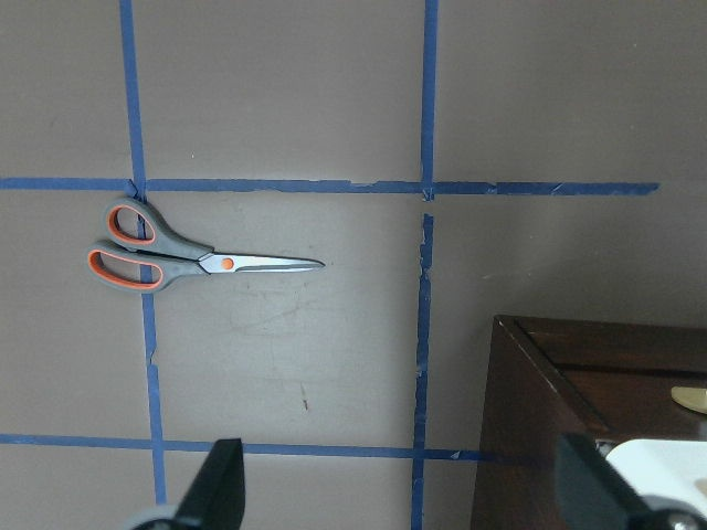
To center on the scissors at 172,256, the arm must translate left.
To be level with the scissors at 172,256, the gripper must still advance 28.4 cm.
